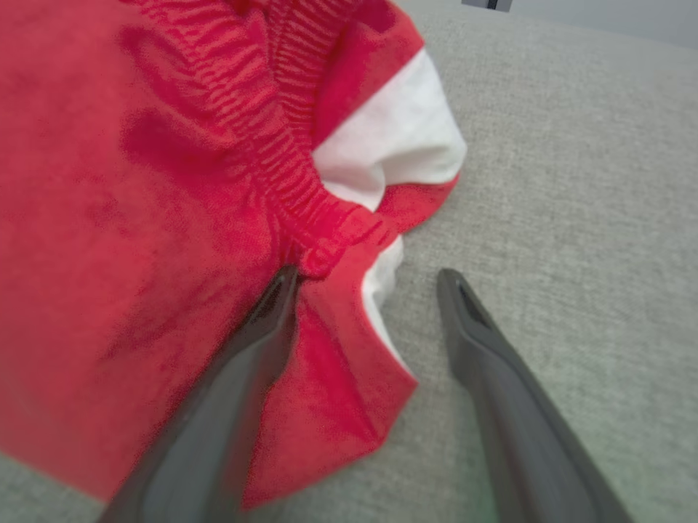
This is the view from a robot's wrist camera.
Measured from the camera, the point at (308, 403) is 8.2 cm away.
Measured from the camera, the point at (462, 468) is 7.5 cm away.
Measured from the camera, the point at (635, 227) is 10.4 cm away.
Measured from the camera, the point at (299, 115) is 9.7 cm away.
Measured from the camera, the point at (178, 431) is 6.2 cm away.
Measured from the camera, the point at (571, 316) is 9.0 cm away.
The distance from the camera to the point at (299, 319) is 9.1 cm.
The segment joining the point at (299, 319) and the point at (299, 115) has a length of 5.5 cm.
